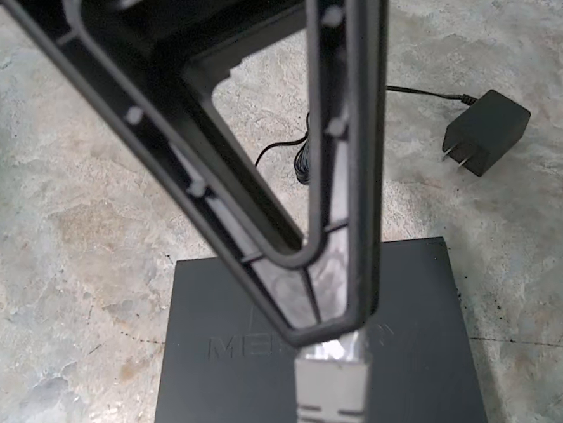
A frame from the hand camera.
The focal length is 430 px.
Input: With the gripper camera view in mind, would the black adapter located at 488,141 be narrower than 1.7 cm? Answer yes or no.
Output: No
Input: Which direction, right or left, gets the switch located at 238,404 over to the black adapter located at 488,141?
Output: Right
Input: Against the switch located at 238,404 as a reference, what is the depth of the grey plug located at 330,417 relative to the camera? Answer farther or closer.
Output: Closer
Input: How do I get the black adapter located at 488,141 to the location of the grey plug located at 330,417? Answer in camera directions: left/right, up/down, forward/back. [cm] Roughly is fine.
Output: Left 11 cm / down 8 cm / back 21 cm
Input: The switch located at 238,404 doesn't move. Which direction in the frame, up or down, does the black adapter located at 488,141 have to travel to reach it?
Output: Down
